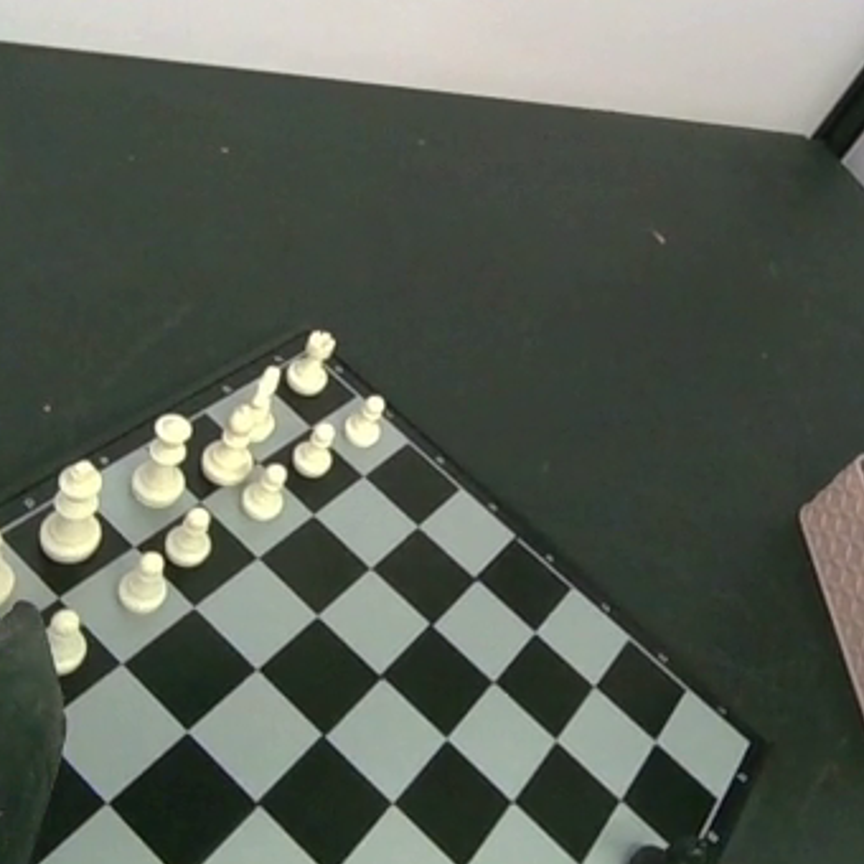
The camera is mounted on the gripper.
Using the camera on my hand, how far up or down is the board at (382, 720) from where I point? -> down by 7.9 inches
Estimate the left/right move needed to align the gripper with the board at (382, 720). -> left by 1.9 inches
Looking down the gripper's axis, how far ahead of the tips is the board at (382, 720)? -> 7.2 inches
